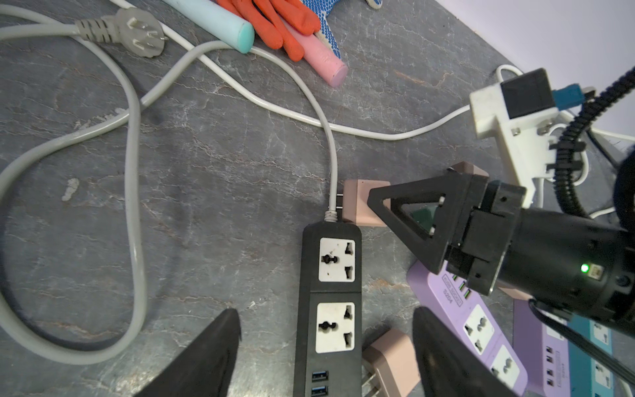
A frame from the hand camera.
Given the gripper's current pointing direction, how far ahead of the fingertips is the purple power strip at (442, 292)? Roughly is fine.

approx. 10 cm

Give the two-axis move, ignoring depth, that centers the gripper on the black power strip at (329, 336). Roughly is fine.

1 cm right and 9 cm down

Gripper needs to go left or right to reach the purple power strip at (442, 292)?

right

distance from camera to the black power strip at (329, 336)? Roughly is fine.

approx. 18 cm

